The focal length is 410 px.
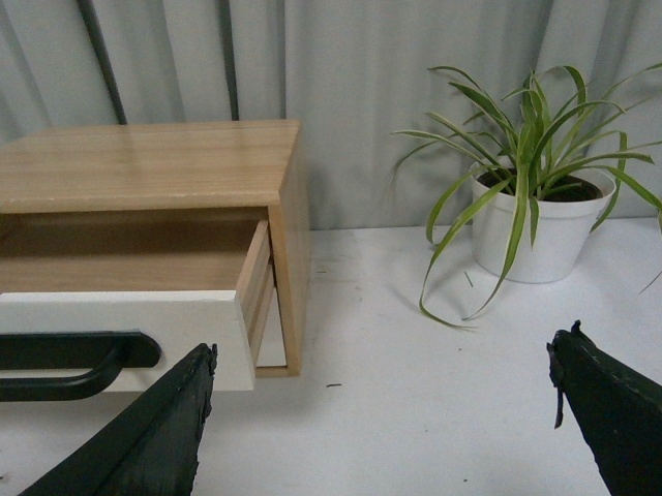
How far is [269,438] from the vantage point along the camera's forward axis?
380mm

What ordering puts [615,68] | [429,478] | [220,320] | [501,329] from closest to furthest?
[220,320]
[429,478]
[501,329]
[615,68]

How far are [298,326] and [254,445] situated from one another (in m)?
0.121

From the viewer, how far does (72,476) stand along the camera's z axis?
62 millimetres

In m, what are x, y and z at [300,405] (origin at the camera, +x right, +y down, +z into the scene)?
(-0.031, 0.153, 0.410)

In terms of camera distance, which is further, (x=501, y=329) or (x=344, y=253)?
(x=344, y=253)

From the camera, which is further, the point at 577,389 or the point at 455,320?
the point at 455,320

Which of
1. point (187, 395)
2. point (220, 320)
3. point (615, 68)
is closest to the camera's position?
point (187, 395)

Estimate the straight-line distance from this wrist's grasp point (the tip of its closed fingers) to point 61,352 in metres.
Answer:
0.226

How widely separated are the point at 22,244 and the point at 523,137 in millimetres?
588

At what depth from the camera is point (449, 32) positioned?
1.814 ft

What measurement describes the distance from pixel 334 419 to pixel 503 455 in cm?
15.4

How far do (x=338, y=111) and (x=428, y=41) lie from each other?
15.2 cm

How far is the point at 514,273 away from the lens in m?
0.572

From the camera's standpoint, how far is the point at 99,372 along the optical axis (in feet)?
0.740

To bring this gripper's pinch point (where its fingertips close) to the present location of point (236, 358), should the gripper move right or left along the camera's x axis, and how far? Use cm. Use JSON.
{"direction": "left", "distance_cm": 6.7}

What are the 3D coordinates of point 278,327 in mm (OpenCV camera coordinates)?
(-51, 72, 399)

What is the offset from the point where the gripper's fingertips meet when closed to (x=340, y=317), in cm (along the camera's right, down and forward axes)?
(0.4, 6.0, 42.5)

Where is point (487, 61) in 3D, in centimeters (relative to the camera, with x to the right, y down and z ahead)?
(22.1, -27.1, 57.8)

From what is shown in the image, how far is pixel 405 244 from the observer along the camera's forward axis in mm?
678

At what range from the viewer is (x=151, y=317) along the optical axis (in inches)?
9.32

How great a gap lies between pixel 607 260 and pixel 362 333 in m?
0.408

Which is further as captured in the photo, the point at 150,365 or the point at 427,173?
the point at 427,173

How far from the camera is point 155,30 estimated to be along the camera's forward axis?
1.745ft

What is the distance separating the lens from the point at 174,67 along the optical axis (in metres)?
0.561

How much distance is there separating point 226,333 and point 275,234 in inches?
4.71

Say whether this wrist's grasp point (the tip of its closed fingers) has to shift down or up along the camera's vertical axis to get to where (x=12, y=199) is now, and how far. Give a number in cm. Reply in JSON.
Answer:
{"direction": "up", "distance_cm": 6.6}
